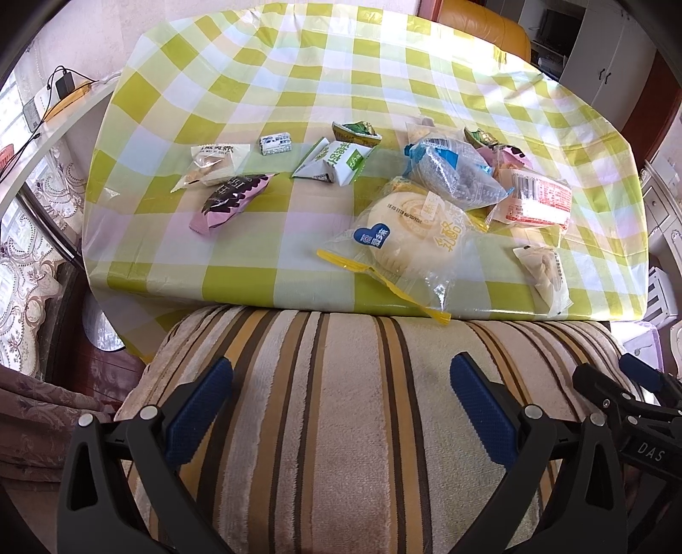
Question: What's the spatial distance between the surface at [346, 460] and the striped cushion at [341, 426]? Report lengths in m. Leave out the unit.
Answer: 0.016

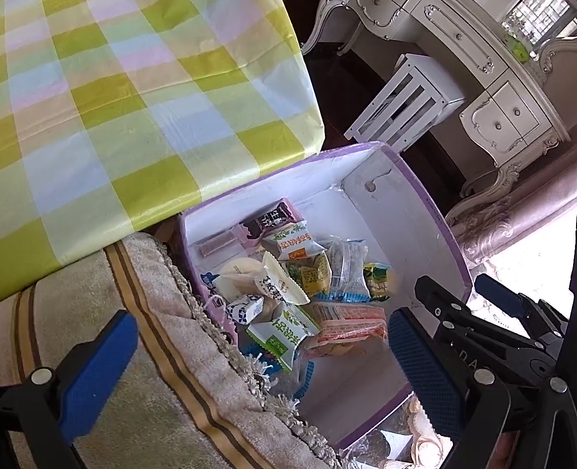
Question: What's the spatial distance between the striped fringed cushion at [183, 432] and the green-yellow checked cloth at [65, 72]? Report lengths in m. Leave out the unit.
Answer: 0.298

